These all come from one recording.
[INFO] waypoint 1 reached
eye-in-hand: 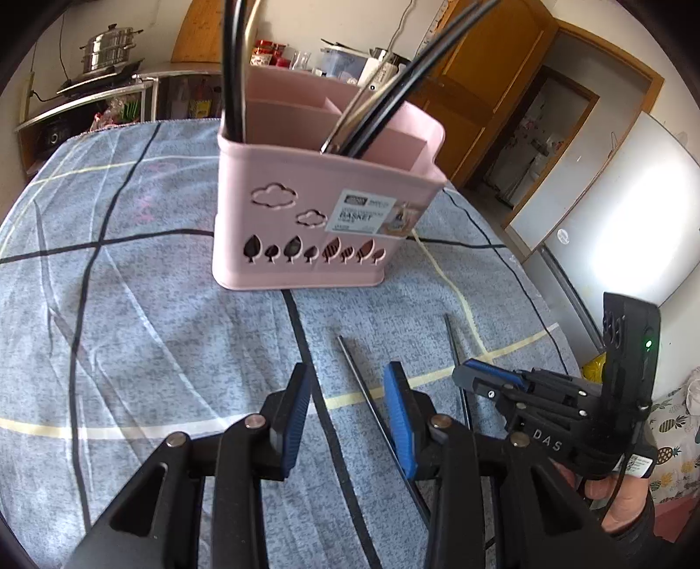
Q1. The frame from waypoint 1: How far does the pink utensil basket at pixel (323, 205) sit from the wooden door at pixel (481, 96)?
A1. 168.2 centimetres

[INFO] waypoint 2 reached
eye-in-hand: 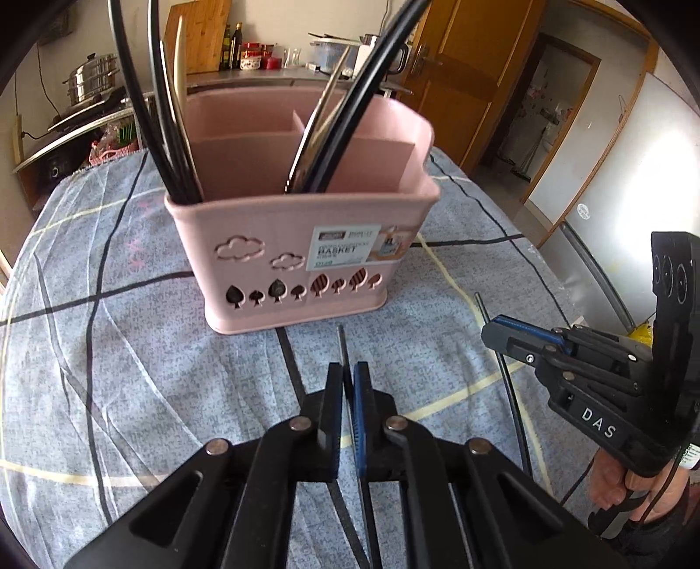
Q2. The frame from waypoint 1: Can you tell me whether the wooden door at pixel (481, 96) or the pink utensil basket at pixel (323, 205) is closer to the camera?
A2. the pink utensil basket

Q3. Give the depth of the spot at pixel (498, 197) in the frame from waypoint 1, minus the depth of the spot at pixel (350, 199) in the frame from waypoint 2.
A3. 302.9 centimetres

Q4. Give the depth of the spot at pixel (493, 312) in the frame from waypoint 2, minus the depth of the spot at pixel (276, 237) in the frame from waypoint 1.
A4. 7.6 centimetres

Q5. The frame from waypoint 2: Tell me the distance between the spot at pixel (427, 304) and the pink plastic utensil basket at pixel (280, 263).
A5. 13.8 centimetres

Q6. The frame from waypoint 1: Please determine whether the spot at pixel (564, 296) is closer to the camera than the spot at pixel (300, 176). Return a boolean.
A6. false

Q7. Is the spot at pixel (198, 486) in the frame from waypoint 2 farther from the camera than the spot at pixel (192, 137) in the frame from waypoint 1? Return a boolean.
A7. false

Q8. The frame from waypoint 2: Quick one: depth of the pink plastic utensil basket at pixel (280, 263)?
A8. 14.5 centimetres

